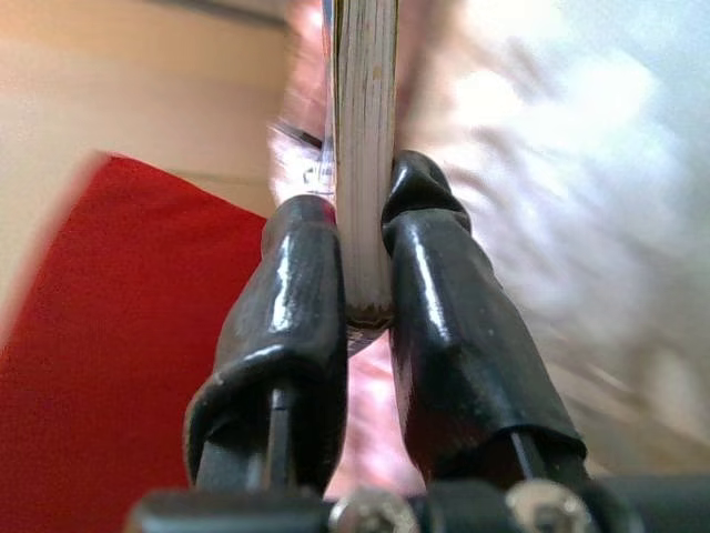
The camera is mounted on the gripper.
| point (x=549, y=514) depth value | 5.3 cm |
| point (x=174, y=195) depth value | 86.4 cm |
| camera depth of point (x=350, y=134) | 7.7 cm |
| point (x=556, y=479) range from camera | 6.5 cm |
| camera range to point (x=425, y=253) | 6.8 cm |
| depth to point (x=356, y=305) | 7.7 cm |
| point (x=499, y=488) camera depth | 6.6 cm |
